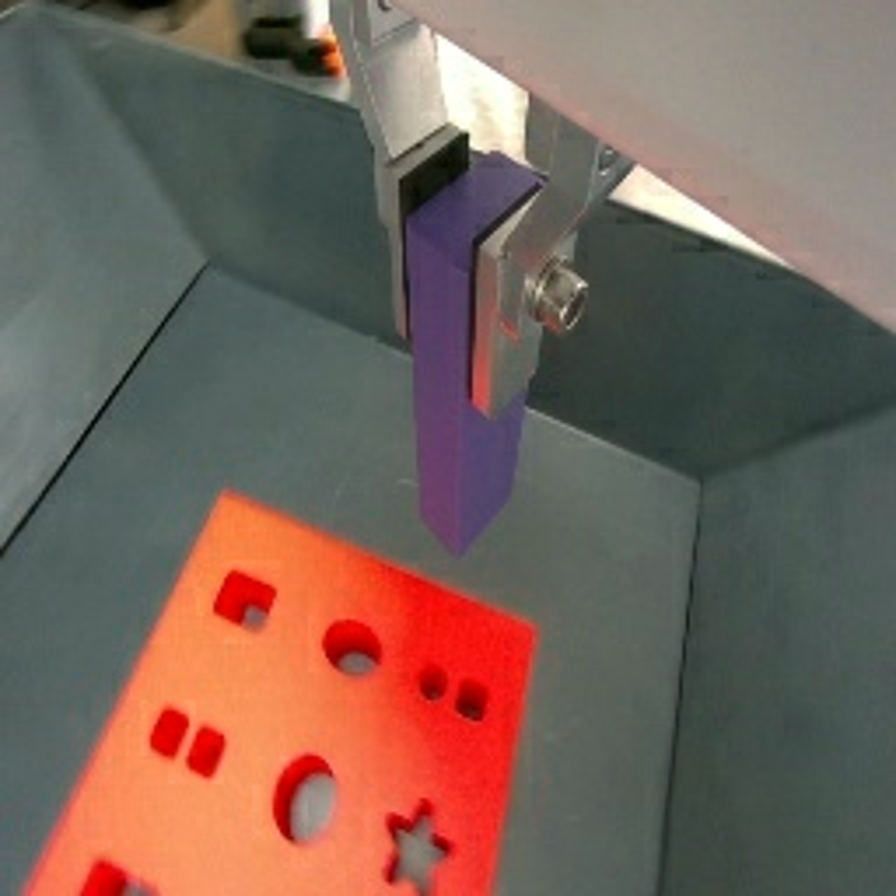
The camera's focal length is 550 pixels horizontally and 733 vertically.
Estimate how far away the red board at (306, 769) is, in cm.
31.1
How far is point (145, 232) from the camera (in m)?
0.502
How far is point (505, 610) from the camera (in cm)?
40.7
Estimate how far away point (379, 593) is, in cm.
35.8
